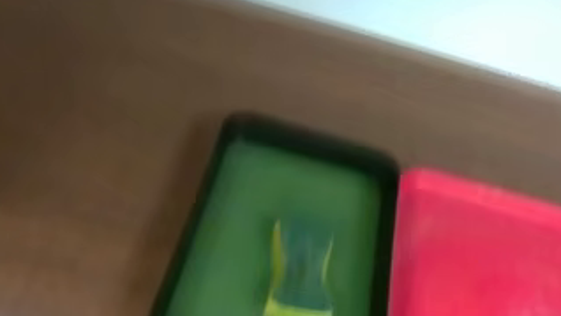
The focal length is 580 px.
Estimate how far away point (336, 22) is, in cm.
80.3
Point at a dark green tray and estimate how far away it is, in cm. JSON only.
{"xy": [283, 170], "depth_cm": 60.0}
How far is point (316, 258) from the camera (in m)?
0.512
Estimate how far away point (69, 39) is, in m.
0.663
